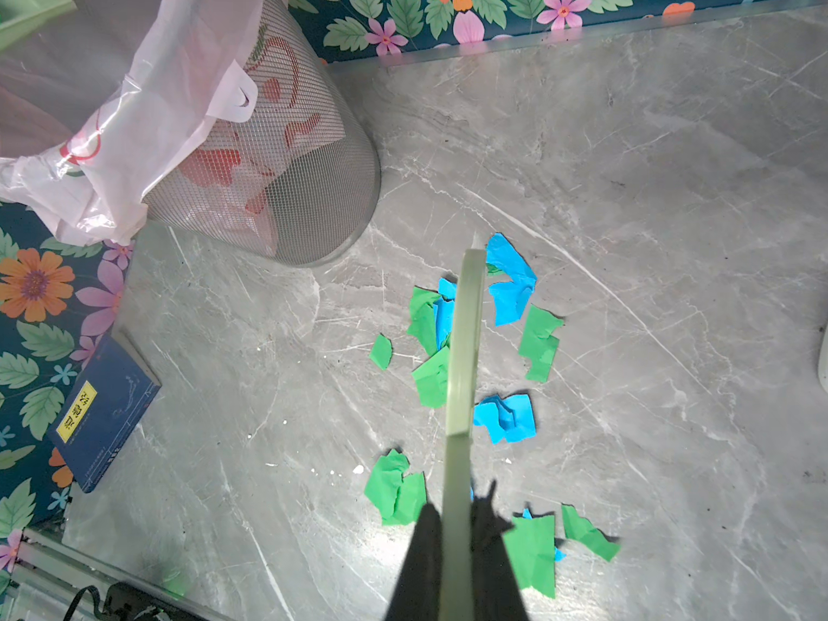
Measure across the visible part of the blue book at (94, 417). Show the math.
Actual span ≈ 19.5 cm
Edges: (65, 463), (137, 351)
Span in the image = √((137 − 65)² + (463 − 351)²) = 133 px
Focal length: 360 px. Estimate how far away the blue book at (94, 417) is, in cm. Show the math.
Distance from the camera = focal length × actual span ÷ span in the image = 360 × 19.5 ÷ 133 = 52.8 cm
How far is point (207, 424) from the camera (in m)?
0.507
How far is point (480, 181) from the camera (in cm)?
45.0
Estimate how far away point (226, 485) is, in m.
0.480
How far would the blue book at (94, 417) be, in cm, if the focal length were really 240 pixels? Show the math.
Distance from the camera = focal length × actual span ÷ span in the image = 240 × 19.5 ÷ 133 = 35.2 cm
